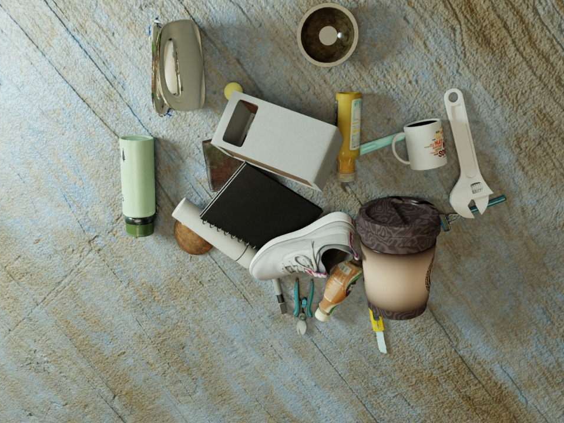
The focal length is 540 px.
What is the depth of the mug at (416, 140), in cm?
111.4
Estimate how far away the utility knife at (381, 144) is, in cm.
115.1
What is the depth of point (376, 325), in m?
1.27
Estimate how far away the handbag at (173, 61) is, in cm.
108.4
